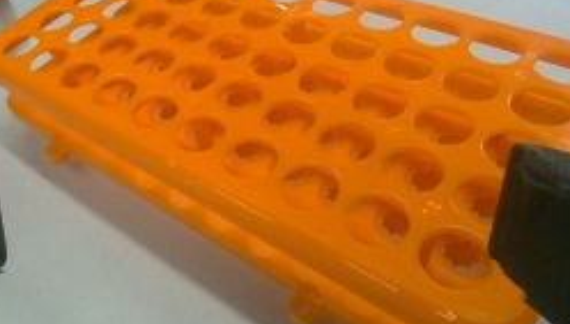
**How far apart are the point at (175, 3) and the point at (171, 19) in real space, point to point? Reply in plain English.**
Between the point at (175, 3) and the point at (171, 19), the distance is 25 millimeters.

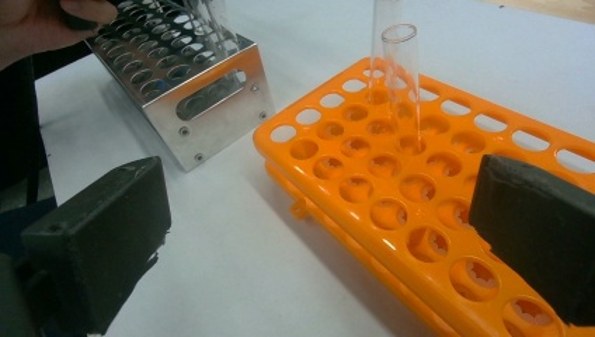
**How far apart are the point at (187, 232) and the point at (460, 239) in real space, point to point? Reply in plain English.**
Between the point at (187, 232) and the point at (460, 239), the distance is 180 millimeters.

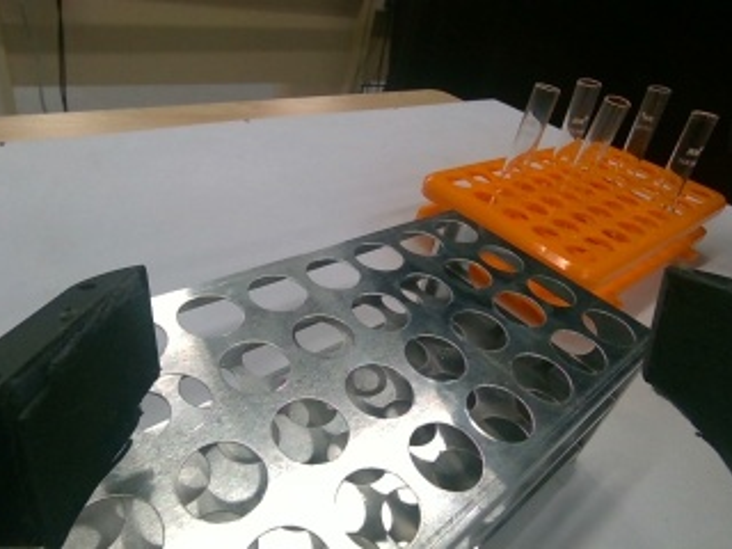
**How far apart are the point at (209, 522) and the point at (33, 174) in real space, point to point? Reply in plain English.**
Between the point at (209, 522) and the point at (33, 174), the distance is 316 millimeters.

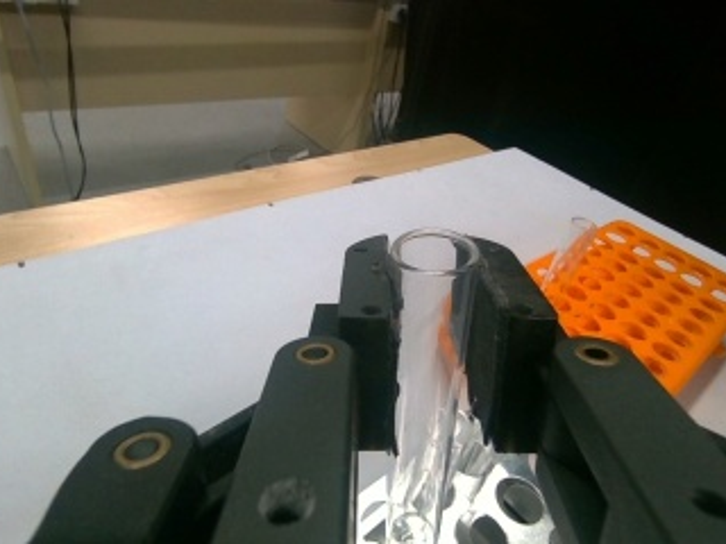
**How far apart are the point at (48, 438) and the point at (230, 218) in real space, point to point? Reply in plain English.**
Between the point at (48, 438) and the point at (230, 218), the distance is 230 millimeters.

